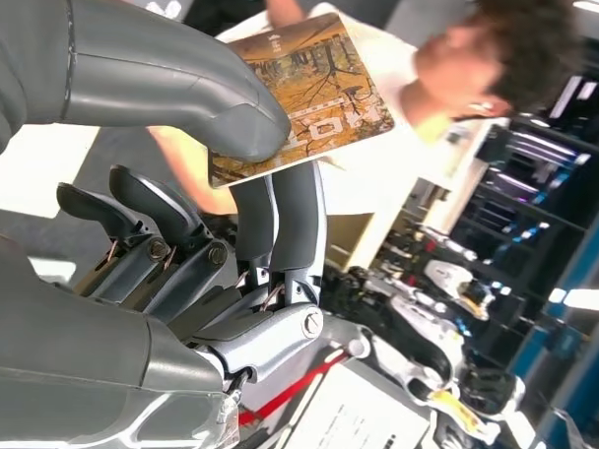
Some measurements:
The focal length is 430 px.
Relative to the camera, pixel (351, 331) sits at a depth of 5.7 ft.
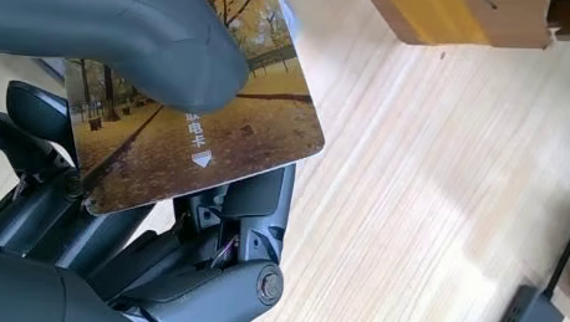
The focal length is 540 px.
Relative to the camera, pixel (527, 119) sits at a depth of 1.4 ft.
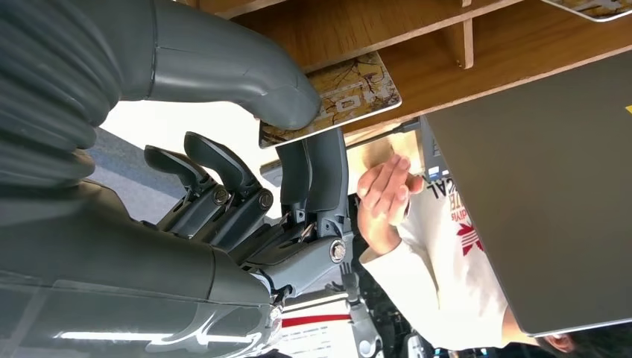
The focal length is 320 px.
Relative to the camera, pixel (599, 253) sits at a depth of 0.7 ft.
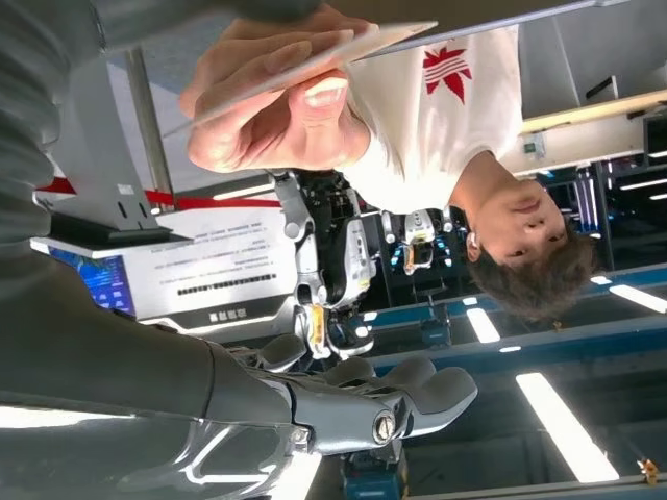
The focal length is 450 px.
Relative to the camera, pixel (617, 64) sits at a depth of 8.0 ft.
